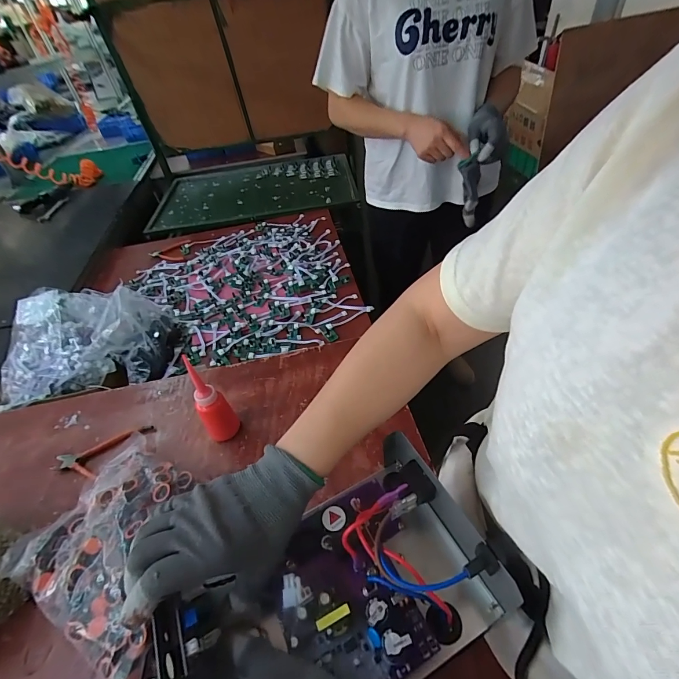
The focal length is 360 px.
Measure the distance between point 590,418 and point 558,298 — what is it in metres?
0.07

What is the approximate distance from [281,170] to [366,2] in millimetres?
1010

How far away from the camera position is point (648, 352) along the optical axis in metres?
0.16

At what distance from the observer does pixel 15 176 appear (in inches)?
67.95

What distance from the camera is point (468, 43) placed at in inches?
30.11

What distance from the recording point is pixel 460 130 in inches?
34.76

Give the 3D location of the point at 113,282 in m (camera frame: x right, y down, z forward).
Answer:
(-0.685, -0.173, 1.089)

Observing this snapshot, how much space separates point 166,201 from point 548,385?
1.72 m

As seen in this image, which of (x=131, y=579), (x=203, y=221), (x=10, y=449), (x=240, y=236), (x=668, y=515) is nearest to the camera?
(x=668, y=515)

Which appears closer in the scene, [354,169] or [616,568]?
[616,568]

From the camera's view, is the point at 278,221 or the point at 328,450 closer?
the point at 328,450

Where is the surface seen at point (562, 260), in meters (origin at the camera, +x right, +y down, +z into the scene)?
(0.125, -0.044, 0.202)

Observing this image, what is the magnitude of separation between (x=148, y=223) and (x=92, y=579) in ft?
4.32

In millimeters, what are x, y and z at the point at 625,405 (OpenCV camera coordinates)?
(131, 31, 165)

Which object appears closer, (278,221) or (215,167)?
(278,221)

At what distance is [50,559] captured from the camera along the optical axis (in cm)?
42.6

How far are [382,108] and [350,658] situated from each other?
40.79 inches

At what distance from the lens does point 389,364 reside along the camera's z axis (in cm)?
32.0

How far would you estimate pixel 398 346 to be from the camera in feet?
1.05

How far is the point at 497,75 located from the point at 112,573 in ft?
4.04

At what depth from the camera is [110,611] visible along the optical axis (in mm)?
384

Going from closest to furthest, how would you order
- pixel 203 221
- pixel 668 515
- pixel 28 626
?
pixel 668 515, pixel 28 626, pixel 203 221

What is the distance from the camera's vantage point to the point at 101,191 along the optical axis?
1.56 m
